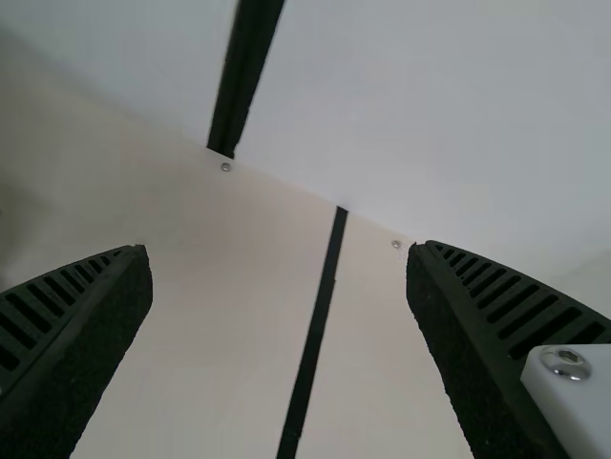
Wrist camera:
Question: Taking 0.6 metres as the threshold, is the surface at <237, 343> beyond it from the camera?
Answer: No

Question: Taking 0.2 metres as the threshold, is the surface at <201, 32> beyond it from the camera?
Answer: Yes

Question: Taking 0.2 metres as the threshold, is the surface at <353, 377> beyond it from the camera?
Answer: Yes

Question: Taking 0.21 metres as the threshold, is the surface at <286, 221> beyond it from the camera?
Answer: Yes

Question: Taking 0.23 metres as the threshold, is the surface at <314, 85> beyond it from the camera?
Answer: Yes

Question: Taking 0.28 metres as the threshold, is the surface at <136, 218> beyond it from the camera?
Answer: Yes

